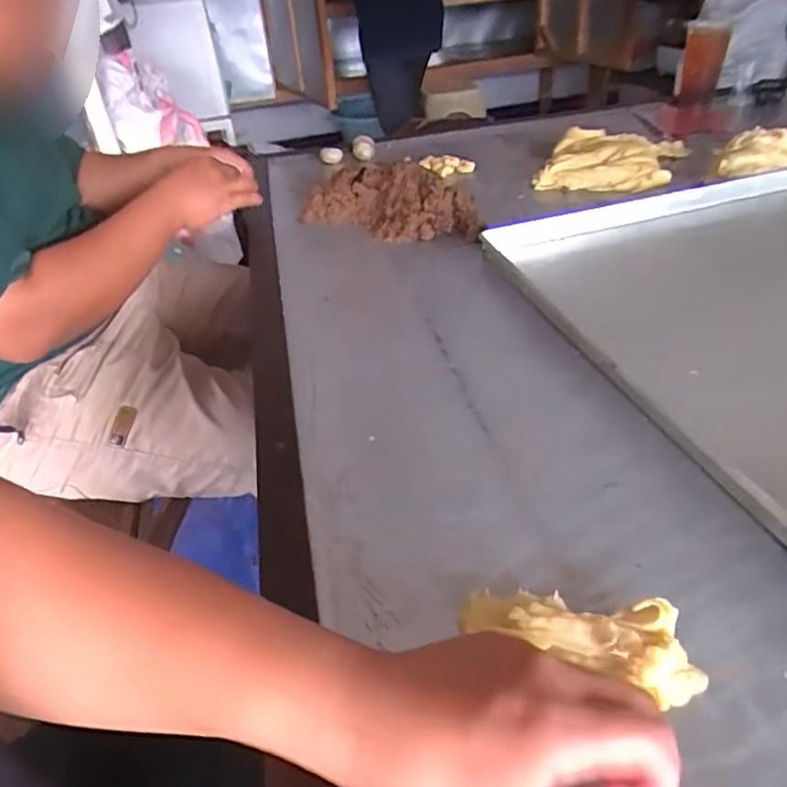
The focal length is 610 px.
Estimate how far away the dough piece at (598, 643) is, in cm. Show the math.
Edge pixels: (470, 595), (706, 689)
Physical span ≈ 14.4 cm
Span in the image = √((706 - 470)² + (689 - 595)²) = 254 px
Distance from the camera = focal length · physical span / span in the image = 610 · 14.4 / 254 = 34.6 cm
